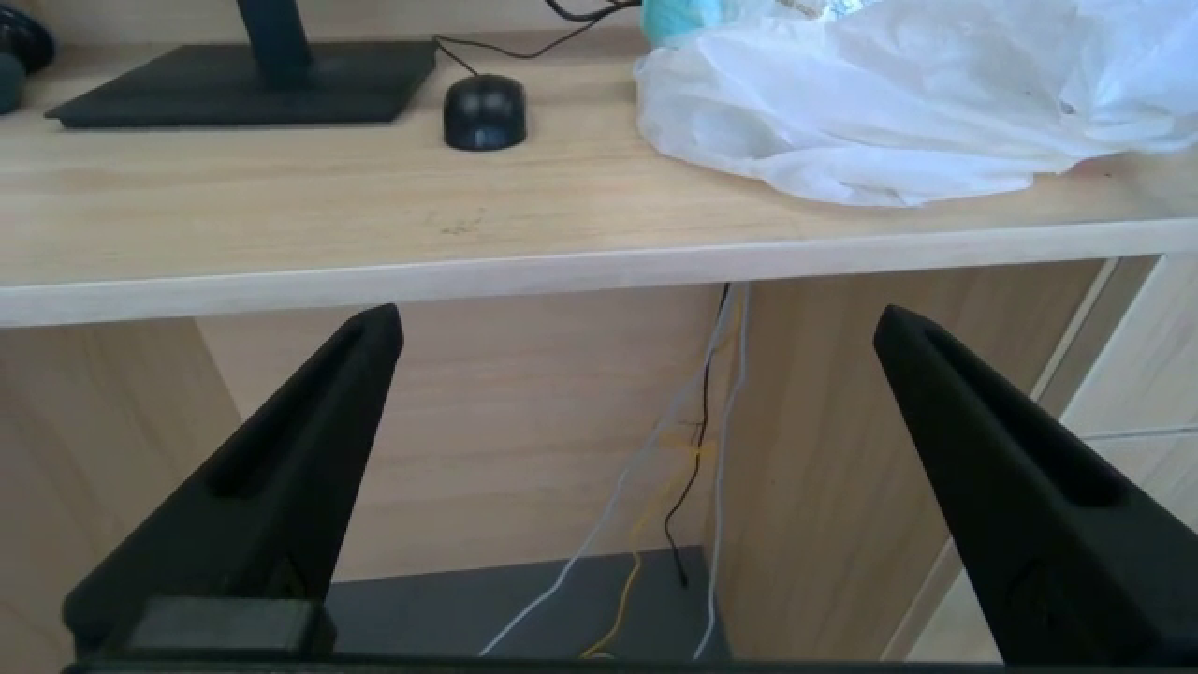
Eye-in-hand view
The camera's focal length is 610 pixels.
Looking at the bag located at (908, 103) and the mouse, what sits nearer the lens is the bag.
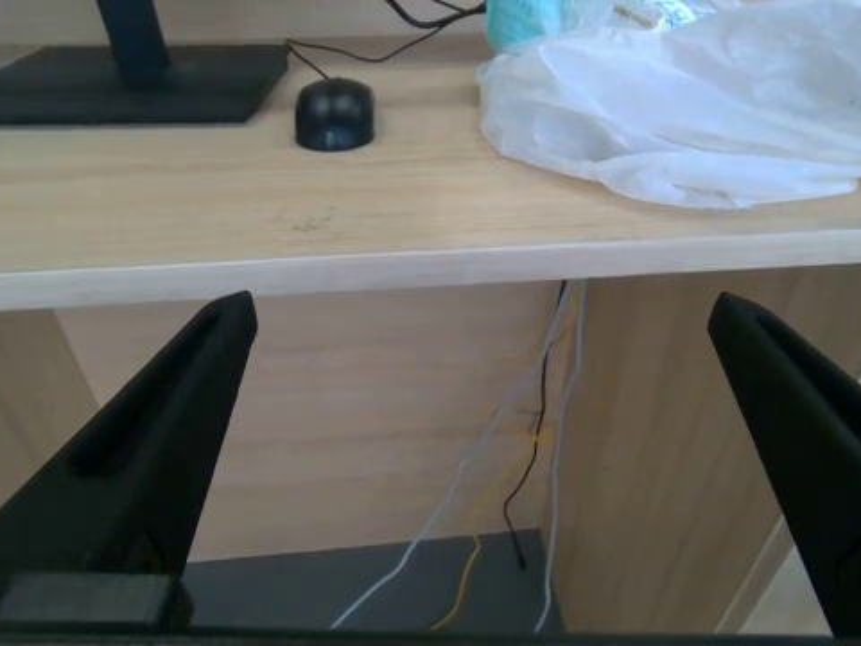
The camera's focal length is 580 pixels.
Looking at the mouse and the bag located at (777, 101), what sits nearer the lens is the bag.
